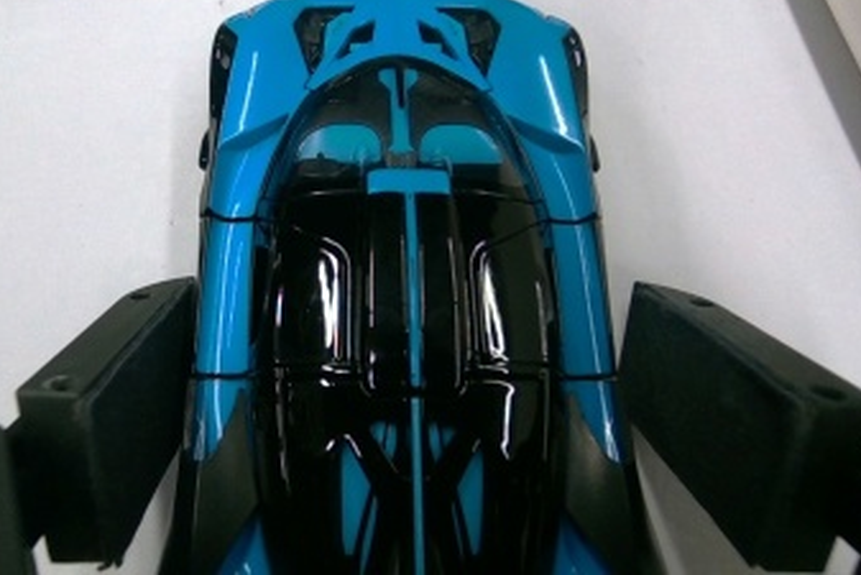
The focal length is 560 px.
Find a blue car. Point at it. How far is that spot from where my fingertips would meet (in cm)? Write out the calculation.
Where the fingertips would meet: pixel (397, 311), depth ≈ 11.2 cm
Blue car: pixel (404, 445), depth ≈ 6.3 cm
Ahead = object depth − fingertip depth = 6.3 − 11.2 = -4.9 cm
Right of the fingertips ≈ -0.3 cm
Down from the fingertips ≈ 1.2 cm
Distance = √(ahead² + right² + down²) = √((-4.9)² + (-0.3)² + 1.2²) = 5.1 cm
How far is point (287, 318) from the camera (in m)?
0.069
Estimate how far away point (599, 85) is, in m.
0.122
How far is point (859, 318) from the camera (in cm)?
10.4
